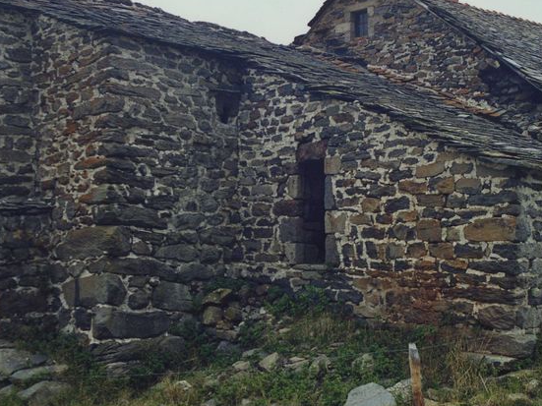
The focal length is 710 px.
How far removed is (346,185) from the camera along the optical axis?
35.0ft

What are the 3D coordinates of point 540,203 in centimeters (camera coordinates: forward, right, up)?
(919, 350, 0)

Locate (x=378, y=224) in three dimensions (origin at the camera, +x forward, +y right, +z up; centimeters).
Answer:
(1017, 153, -31)

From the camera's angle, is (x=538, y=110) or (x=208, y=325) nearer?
(x=208, y=325)

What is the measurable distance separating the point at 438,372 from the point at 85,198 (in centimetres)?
553

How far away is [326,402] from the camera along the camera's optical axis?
8.08m

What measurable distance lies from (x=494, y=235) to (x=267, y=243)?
159 inches

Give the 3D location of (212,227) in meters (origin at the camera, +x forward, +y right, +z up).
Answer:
(11.69, -0.95, -0.40)

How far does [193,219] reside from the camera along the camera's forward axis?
1136 cm

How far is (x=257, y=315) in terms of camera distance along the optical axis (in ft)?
36.6

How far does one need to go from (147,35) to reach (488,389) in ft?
23.0

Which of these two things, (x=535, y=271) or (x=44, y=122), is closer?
(x=535, y=271)

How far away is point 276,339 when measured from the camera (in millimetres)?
10306

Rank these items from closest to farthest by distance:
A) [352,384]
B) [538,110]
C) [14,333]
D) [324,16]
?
[352,384] < [14,333] < [538,110] < [324,16]

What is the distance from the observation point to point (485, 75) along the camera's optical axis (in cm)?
1485

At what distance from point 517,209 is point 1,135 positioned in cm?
771

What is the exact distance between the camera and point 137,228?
10.5 m

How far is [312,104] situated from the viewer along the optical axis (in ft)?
37.0

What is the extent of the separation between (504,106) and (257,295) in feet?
22.0

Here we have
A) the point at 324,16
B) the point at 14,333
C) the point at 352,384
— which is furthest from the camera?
the point at 324,16

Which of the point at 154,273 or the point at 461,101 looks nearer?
the point at 154,273

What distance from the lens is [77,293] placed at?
34.1 feet

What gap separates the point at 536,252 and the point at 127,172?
579 cm
